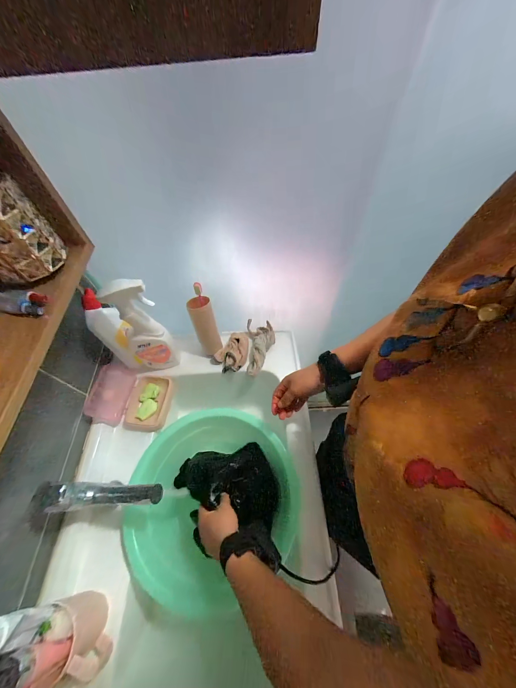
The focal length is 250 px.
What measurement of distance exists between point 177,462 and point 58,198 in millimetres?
573

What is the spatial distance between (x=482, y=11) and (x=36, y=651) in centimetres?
97.6

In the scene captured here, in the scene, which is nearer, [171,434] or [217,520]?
[217,520]

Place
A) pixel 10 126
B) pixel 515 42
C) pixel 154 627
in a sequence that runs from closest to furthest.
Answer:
pixel 10 126, pixel 515 42, pixel 154 627

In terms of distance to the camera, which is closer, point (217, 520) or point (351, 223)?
point (217, 520)

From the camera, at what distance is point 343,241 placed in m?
0.59

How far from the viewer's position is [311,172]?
17.39 inches

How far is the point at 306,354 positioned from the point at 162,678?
689 millimetres

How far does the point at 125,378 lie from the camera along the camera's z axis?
0.62m

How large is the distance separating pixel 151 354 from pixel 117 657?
1.747ft

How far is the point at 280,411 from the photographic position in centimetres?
49.6

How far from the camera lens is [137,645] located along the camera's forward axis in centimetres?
43.6

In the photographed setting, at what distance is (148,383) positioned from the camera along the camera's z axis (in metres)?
0.61

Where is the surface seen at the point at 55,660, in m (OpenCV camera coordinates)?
(-0.269, 0.421, 0.327)

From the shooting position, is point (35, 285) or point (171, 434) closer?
point (35, 285)

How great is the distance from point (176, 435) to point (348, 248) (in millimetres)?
597

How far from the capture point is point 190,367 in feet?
2.16

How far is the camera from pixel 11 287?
1.071ft

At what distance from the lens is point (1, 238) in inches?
11.54

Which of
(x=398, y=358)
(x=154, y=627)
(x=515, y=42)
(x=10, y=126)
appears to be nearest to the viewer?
(x=398, y=358)

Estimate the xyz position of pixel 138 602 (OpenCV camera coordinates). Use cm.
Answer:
(-24.1, 52.0, 49.5)

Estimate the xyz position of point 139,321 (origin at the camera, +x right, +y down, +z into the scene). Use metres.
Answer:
(-0.240, -0.046, 0.495)

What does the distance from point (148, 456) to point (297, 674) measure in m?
0.40
